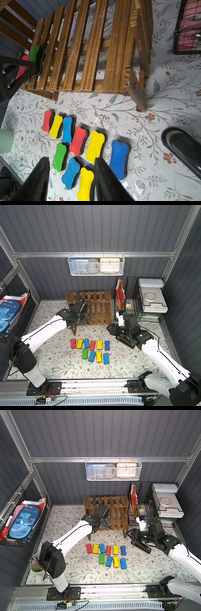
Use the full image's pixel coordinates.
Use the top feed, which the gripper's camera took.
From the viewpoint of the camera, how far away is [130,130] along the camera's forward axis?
28.8cm

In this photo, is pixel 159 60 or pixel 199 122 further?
pixel 159 60

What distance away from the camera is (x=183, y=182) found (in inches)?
9.44

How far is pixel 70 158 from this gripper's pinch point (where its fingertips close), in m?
0.270

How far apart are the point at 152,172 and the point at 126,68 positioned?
0.701ft

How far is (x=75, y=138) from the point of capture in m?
0.314

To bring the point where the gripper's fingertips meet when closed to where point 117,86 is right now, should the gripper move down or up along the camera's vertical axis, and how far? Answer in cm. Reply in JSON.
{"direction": "up", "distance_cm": 6.6}

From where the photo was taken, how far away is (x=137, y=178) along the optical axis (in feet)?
0.860

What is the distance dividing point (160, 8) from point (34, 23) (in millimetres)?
349

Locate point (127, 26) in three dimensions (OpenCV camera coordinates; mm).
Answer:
(36, -101, 178)

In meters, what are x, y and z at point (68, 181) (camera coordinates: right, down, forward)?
(-0.088, 0.202, 0.293)

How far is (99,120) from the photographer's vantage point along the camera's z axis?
1.061 feet

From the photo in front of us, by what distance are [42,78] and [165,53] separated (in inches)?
11.36

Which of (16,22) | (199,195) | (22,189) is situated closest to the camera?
(22,189)

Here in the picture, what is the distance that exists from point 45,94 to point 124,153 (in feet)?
0.948

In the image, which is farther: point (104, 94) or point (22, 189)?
point (104, 94)

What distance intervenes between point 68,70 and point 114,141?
0.593ft

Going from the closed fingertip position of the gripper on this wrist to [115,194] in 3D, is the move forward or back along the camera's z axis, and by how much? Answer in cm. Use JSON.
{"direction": "back", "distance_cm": 3.1}

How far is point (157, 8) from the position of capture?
1.099ft

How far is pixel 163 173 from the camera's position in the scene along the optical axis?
251mm

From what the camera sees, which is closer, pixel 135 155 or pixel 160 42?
pixel 135 155

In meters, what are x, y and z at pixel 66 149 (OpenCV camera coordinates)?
(-0.100, 0.133, 0.318)

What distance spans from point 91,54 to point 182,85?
0.653 ft

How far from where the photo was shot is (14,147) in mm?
440

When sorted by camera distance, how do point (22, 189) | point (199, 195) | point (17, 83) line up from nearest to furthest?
point (22, 189)
point (17, 83)
point (199, 195)

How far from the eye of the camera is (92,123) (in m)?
0.329

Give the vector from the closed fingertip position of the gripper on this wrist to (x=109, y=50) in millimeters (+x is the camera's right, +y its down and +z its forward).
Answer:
(34, -120, 87)
